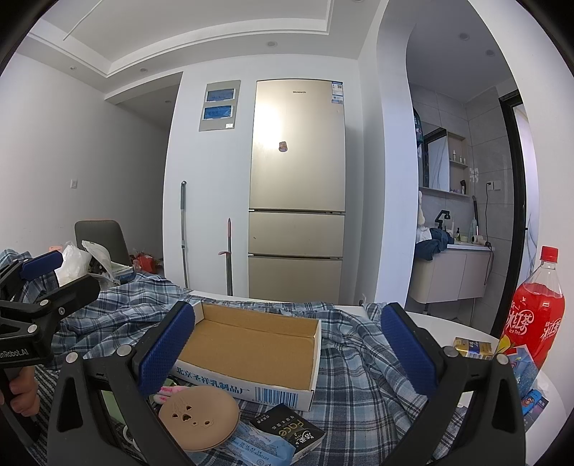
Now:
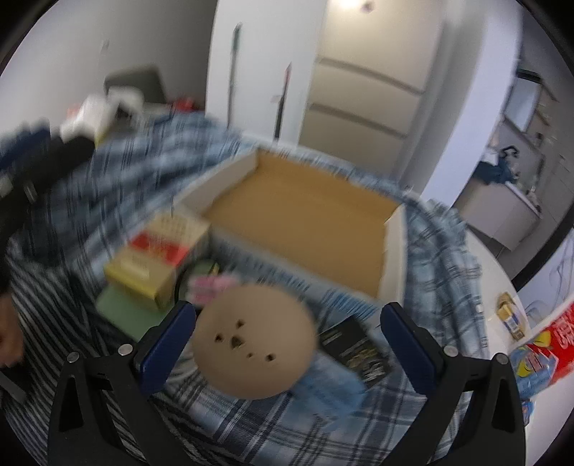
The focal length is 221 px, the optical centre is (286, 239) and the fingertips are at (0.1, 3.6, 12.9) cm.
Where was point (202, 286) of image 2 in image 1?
[164, 391]
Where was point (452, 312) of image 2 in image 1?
[386, 380]
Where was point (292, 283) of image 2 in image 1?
[231, 388]
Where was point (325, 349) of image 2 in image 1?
[258, 427]
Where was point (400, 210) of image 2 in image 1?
[319, 324]
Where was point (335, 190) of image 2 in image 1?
[270, 323]
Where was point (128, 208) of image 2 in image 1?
[107, 345]
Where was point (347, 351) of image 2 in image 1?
[277, 425]
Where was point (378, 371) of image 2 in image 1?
[306, 436]
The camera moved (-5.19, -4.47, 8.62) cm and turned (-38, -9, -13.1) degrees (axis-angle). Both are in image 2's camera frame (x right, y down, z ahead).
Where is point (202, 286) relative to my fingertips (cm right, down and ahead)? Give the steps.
In image 1: (164, 391)
Lens distortion: too large to triangulate
Depth by eye ~ 16.3 cm
Right of the camera ~ -6.6 cm
Down from the camera ~ 3.8 cm
Offset = (right, down, depth) - fingertips = (-6.6, 3.8, 16.3) - (0.1, 3.6, 12.9) = (-6.7, 0.2, 3.4) cm
Would the fingertips close on that exact spot? no
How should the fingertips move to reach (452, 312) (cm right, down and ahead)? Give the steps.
In image 1: (386, 380)
Lens distortion: too large to triangulate
Depth by eye ~ 19.8 cm
Right of the camera ~ 20.0 cm
Down from the camera ~ 8.7 cm
Offset = (right, down, depth) - fingertips = (20.0, 8.7, 19.8) - (0.1, 3.6, 12.9) = (19.9, 5.1, 6.9) cm
Would the fingertips close on that exact spot? no
